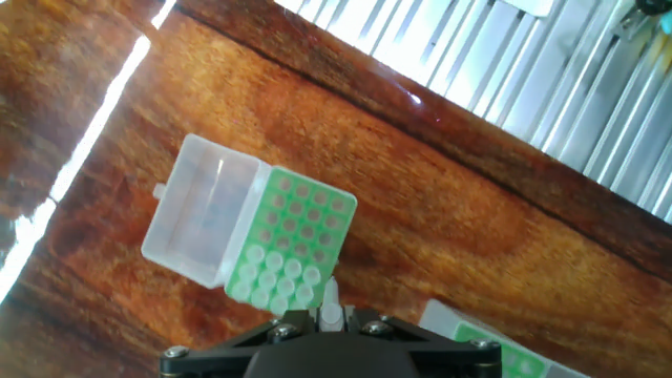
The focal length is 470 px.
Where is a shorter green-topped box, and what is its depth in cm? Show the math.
Position in the image: (250, 225)
Opposite edges: (223, 285), (268, 166)
Span in the image = √((268 − 223)² + (285 − 166)²) = 127 px
Real span ≈ 11.8 cm
Distance from the camera = focal length × real span / span in the image = 470 × 11.8 / 127 = 43.7 cm
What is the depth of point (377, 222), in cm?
57.4
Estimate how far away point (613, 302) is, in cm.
58.7
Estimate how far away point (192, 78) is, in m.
0.568
